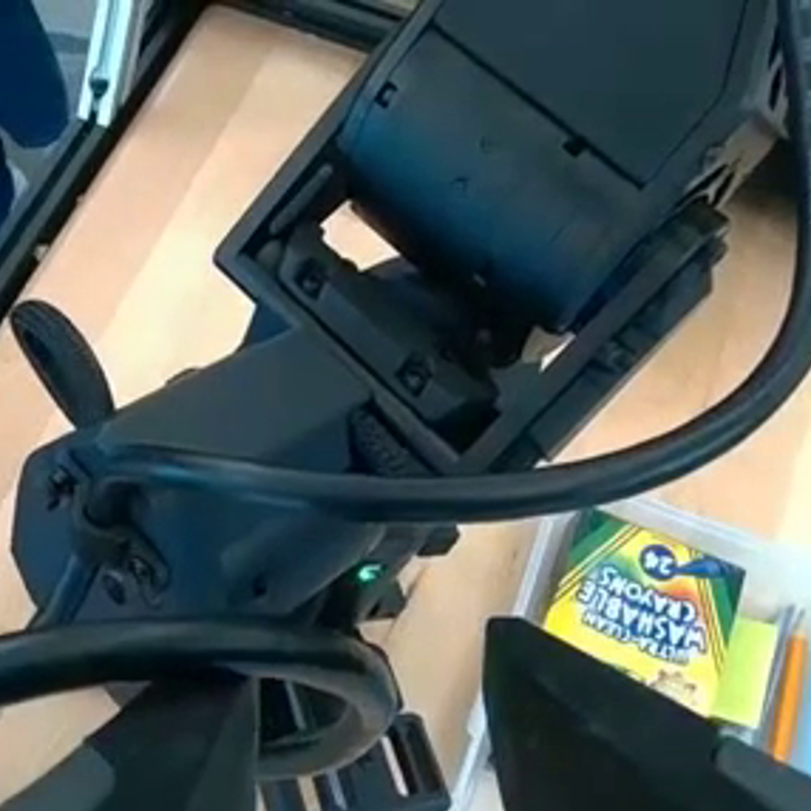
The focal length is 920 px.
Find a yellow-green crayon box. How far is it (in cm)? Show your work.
Pixel: (647, 594)
Endpoints: (560, 576), (726, 642)
Size in pixels = √((726 - 560)² + (642 - 576)²) = 179 px
Physical size ≈ 7.0 cm
Distance = focal length × physical size / size in pixels = 920 × 7.0 / 179 = 36.0 cm
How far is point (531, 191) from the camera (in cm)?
16.3
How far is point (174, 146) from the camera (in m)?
0.50
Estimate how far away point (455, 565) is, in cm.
41.0
